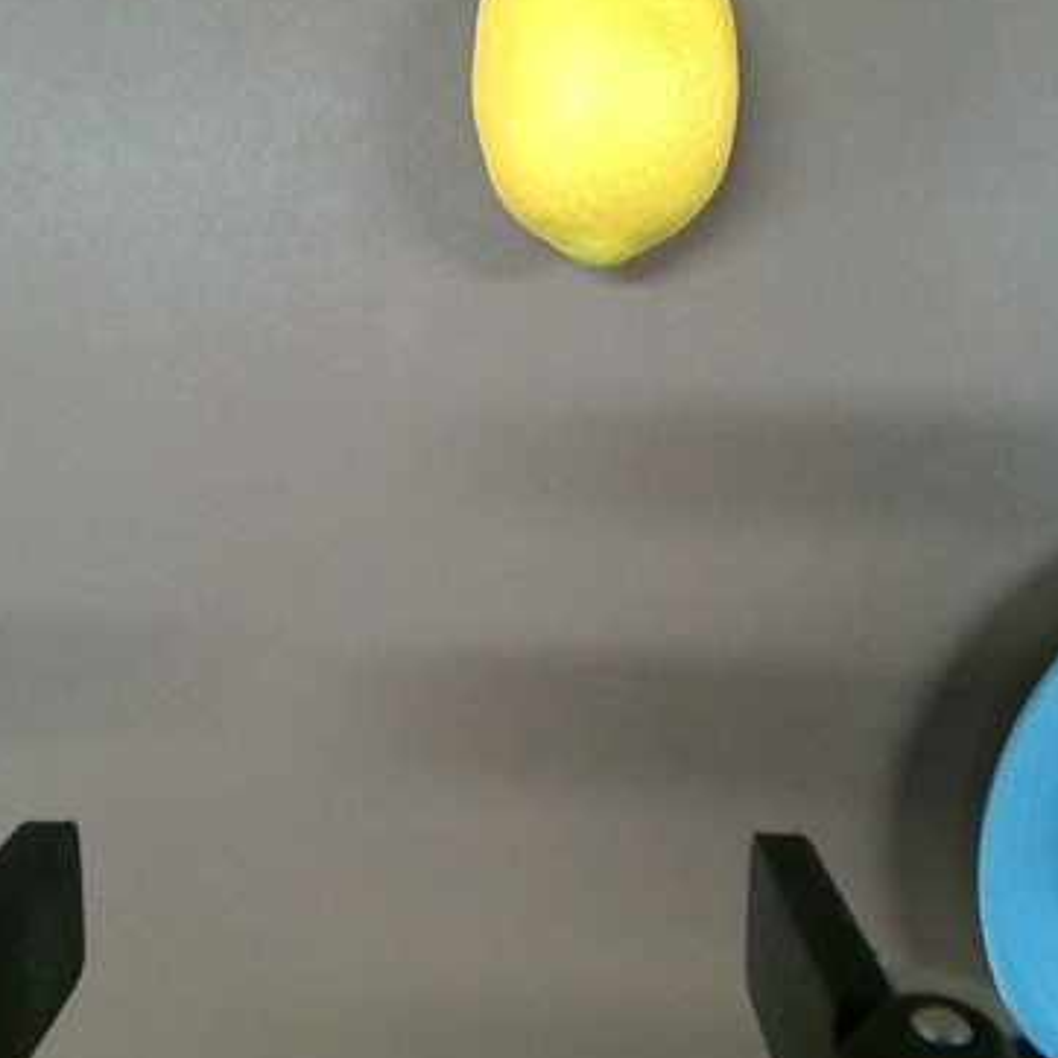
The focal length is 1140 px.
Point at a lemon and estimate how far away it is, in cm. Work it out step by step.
Location: (606, 36)
Edge pixels: (474, 70), (737, 70)
Size in the image = 737 - 474 = 263 px
Real size ~ 5.9 cm
Distance = focal length * real size / size in the image = 1140 * 5.9 / 263 = 25.6 cm
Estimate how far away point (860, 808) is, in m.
0.328
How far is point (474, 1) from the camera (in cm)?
30.1
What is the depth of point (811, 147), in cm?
30.3
